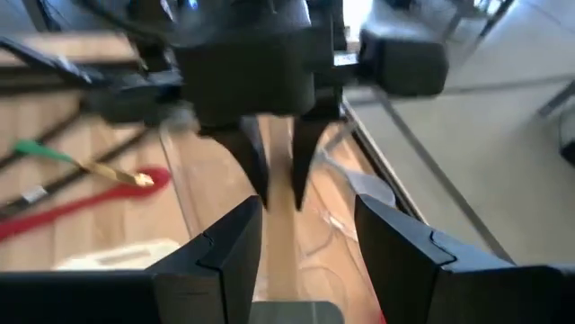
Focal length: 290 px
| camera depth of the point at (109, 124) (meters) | 0.16 |
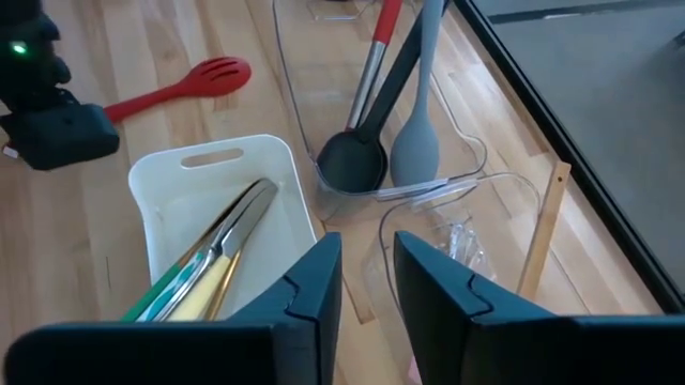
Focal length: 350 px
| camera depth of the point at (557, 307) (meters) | 0.39 |
